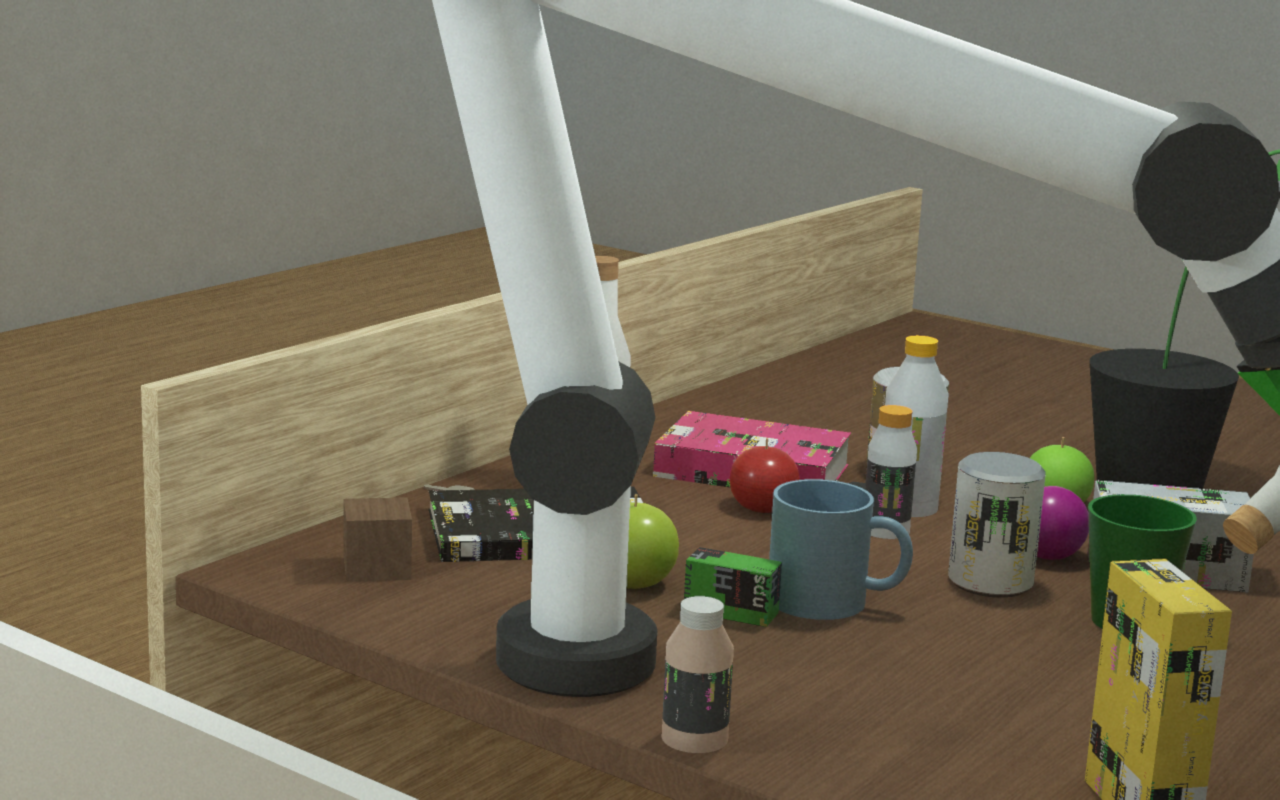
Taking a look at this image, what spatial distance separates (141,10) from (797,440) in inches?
134.75

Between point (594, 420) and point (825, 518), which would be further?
point (825, 518)

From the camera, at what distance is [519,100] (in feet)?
4.58

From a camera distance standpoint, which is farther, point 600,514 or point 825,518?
point 825,518

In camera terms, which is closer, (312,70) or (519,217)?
(519,217)

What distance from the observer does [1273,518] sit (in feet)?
4.52

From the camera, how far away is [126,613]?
324.1 centimetres

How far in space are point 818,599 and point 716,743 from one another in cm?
26.2

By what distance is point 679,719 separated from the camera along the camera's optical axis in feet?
4.62

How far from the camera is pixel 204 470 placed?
66.78 inches

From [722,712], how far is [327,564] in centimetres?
45.9

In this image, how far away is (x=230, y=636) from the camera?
1763 mm

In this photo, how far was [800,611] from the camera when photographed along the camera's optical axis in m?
1.66

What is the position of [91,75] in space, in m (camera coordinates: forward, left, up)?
(4.876, 1.339, 0.792)

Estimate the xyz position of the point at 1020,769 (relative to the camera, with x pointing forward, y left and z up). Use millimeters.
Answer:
(1411, -269, -261)

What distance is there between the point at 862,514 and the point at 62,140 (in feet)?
11.97

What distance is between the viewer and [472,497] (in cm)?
184.7
